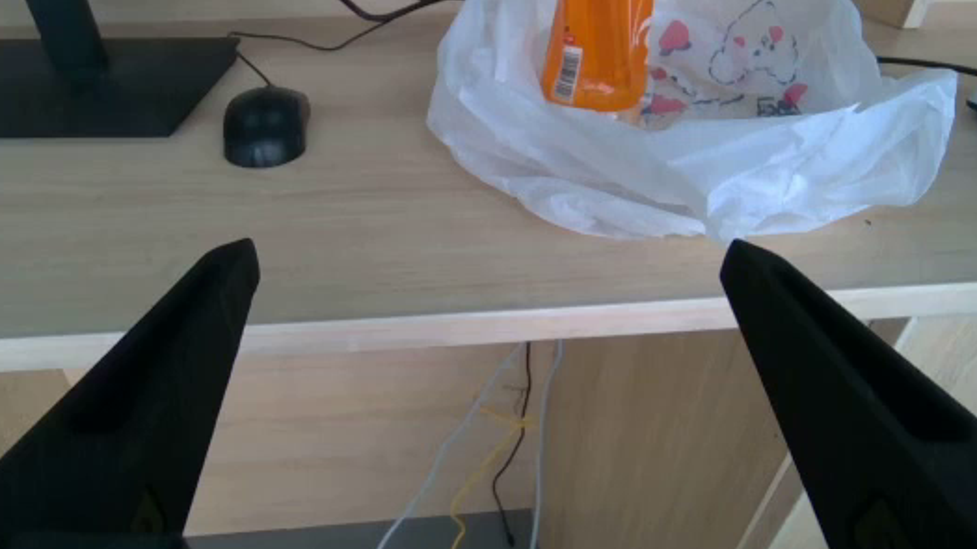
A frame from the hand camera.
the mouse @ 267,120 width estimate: 0.050m
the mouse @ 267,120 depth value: 0.377m
